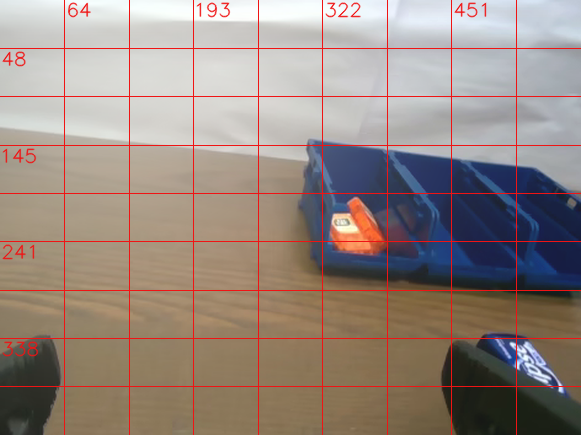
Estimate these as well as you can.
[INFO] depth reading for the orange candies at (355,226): 42.8 centimeters.
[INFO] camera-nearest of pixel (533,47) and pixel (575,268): Pixel (575,268).
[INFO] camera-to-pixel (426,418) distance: 29.1 centimeters.
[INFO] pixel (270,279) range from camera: 38.2 centimeters.
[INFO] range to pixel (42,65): 50.7 centimeters.
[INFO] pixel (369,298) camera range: 38.9 centimeters.
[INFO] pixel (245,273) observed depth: 38.2 centimeters.
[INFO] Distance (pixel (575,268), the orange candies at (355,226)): 24.0 centimeters.
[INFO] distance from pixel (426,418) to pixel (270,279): 16.8 centimeters.
